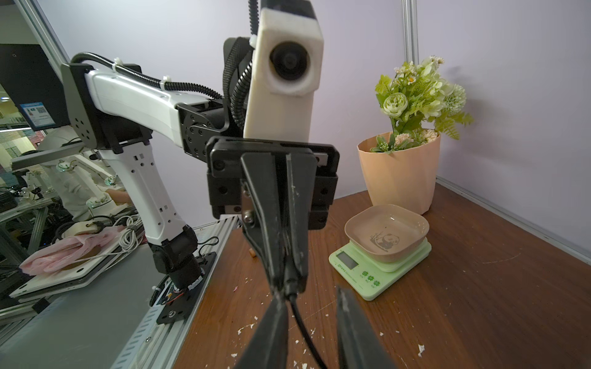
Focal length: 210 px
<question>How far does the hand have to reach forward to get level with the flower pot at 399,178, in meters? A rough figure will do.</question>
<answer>0.37 m.</answer>
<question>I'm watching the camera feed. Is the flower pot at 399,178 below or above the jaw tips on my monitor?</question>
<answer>The flower pot at 399,178 appears above the jaw tips in the photo.</answer>
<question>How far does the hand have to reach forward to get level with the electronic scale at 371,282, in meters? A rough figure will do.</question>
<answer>0.20 m.</answer>
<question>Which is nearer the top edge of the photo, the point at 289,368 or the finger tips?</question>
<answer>The finger tips are closer to the top edge than the point at 289,368.</answer>
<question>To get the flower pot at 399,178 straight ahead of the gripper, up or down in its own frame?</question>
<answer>In the gripper's frame, pointing straight at the flower pot at 399,178 requires the gripper to move down.</answer>
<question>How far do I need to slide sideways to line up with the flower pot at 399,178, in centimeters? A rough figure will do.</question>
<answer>About 21 cm to the right.</answer>
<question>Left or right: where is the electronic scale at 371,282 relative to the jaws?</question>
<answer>Right!</answer>
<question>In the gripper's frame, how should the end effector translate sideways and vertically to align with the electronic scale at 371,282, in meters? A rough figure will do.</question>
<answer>It's 0.11 m to the right and 0.22 m down.</answer>
